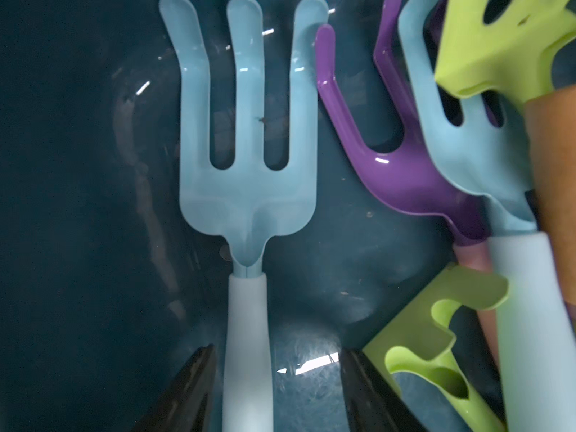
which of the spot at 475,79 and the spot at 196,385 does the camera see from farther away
It would be the spot at 475,79.
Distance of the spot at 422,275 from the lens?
I'd estimate 5.0in.
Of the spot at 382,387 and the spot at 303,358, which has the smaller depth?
Closer: the spot at 382,387
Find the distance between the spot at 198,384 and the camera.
Looks like 3.0in.
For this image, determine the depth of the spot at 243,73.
About 4.4in.
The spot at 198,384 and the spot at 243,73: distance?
It's about 4.7in.
